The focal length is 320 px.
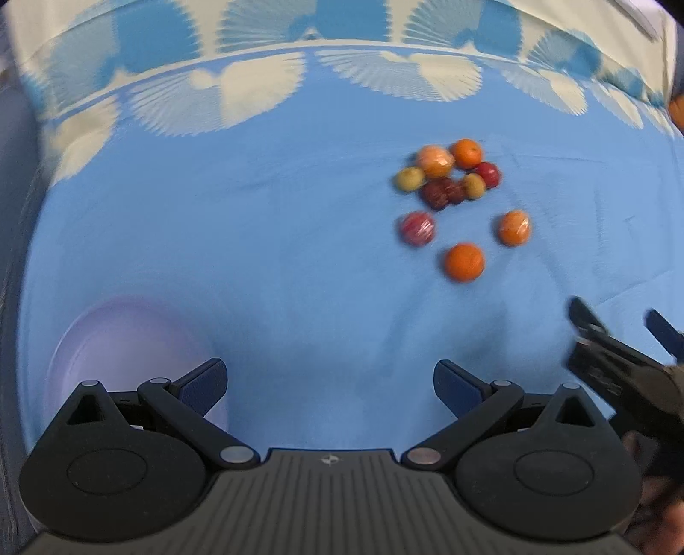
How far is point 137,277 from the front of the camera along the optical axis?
28.3 cm

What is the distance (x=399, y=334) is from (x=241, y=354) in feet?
0.45

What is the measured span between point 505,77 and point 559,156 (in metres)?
0.20

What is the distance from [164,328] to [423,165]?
0.30m

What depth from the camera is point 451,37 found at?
0.42m

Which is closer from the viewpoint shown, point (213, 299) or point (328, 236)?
point (213, 299)

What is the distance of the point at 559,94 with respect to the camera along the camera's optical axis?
426mm

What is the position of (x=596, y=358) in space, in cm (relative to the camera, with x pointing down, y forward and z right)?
(4.8, 14.8, 16.9)

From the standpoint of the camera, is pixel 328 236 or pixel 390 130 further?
pixel 390 130

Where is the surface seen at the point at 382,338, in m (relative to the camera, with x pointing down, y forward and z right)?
(0.046, 0.264, 0.042)

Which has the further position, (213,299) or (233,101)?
(233,101)

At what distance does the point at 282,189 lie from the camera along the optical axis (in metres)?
0.32

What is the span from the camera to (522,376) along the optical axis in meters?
0.25

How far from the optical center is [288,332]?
0.875ft

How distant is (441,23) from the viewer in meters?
0.40

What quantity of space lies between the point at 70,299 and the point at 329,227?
0.30m

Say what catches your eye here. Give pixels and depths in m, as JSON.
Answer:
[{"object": "pale lavender plate", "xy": [124, 342], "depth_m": 0.247}]

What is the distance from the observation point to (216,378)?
11.9cm
